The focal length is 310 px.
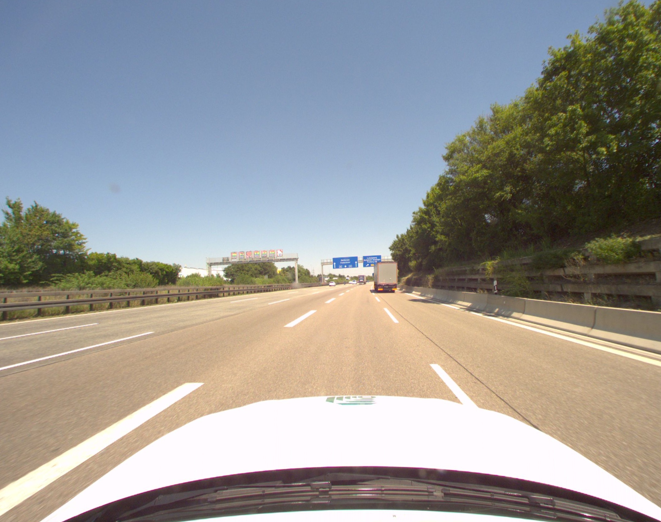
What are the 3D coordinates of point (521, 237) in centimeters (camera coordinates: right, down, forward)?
(1113, -130, 1741)

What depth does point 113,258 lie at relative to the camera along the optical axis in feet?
164

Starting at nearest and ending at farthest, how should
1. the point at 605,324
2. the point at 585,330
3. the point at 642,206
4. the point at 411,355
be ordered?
1. the point at 411,355
2. the point at 605,324
3. the point at 585,330
4. the point at 642,206

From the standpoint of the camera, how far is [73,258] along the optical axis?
149 ft

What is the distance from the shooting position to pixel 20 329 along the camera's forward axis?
1113cm

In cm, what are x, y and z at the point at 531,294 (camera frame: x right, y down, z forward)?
(855, 143, 1252)

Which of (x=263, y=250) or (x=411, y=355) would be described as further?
(x=263, y=250)

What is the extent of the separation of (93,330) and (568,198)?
64.2ft

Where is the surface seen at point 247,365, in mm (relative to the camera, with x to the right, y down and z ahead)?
(-1511, 1915, 5658)

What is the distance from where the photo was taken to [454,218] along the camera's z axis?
2592 cm

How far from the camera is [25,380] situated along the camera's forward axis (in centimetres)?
506

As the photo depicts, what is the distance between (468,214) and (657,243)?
45.8ft

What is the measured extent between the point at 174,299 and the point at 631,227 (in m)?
28.3

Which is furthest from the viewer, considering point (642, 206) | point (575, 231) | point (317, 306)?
point (317, 306)

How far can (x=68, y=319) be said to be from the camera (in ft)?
46.3

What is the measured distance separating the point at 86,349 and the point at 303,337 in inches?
200

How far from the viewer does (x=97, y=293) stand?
17732mm

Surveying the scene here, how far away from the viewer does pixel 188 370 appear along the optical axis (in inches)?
218

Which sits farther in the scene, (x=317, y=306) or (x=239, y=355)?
(x=317, y=306)

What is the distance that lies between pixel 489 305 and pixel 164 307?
19358mm

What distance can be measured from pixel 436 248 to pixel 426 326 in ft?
83.3

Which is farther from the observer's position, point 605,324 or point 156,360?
point 605,324

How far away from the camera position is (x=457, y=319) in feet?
38.0
